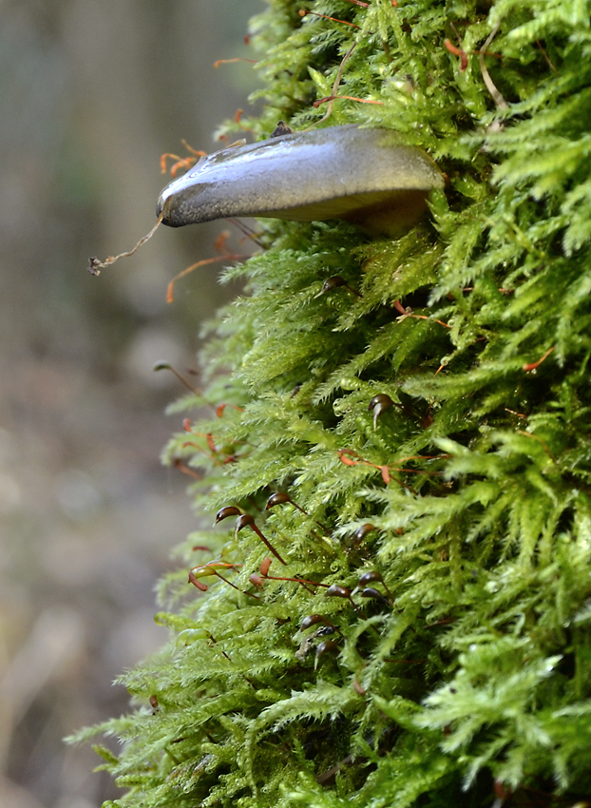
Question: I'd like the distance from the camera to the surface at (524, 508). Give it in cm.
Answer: 7.5 cm

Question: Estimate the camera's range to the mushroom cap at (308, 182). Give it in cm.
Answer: 7.8 cm

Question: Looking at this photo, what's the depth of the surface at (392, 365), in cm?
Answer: 8.8 cm

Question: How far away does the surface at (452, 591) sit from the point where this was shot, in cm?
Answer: 7.5 cm

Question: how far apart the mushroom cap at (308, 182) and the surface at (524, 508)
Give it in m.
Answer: 0.037 m

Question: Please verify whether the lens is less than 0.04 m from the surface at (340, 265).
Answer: No

